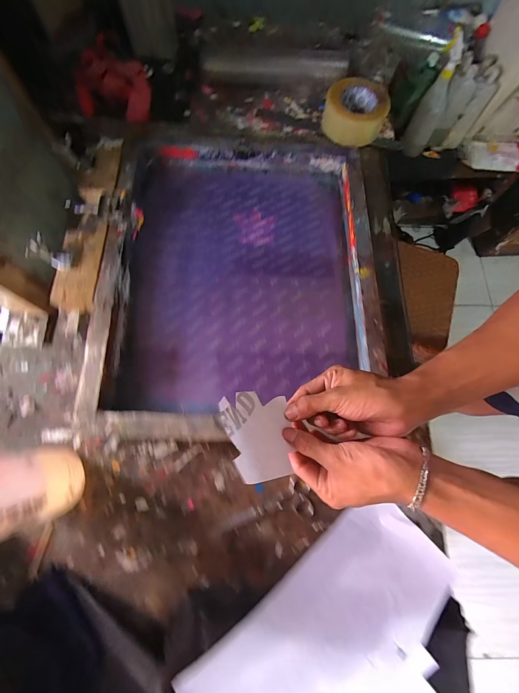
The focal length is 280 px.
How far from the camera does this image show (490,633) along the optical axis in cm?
89.3

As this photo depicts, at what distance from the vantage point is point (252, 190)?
0.54 metres

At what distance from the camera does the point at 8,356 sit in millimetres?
427

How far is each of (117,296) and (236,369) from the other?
0.22 metres

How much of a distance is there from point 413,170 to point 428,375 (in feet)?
3.45

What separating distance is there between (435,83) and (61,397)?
1.30m

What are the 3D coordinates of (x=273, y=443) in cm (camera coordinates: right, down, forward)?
(1.4, 9.7, 28.1)

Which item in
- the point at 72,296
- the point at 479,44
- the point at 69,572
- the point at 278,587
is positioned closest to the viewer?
the point at 278,587

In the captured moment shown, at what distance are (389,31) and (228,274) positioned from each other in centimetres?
69.5

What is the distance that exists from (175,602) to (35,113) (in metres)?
0.80

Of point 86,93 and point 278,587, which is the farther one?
point 86,93

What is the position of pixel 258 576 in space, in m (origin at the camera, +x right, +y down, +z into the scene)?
(-0.001, 0.312, 0.381)

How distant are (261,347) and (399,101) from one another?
94.2 cm

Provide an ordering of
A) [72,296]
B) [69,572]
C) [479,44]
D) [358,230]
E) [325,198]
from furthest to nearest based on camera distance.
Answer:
1. [479,44]
2. [325,198]
3. [358,230]
4. [72,296]
5. [69,572]

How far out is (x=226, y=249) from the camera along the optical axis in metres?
0.51

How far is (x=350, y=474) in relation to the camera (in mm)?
250

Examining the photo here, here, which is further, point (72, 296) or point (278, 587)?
point (72, 296)

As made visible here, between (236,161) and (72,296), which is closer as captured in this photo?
(72,296)

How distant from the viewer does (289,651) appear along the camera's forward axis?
30.8 cm

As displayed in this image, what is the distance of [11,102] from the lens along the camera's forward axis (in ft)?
1.56

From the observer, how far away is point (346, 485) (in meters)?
0.25

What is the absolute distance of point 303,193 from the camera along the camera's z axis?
556mm

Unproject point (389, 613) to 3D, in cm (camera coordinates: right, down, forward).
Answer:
(15.0, 30.7, 32.4)
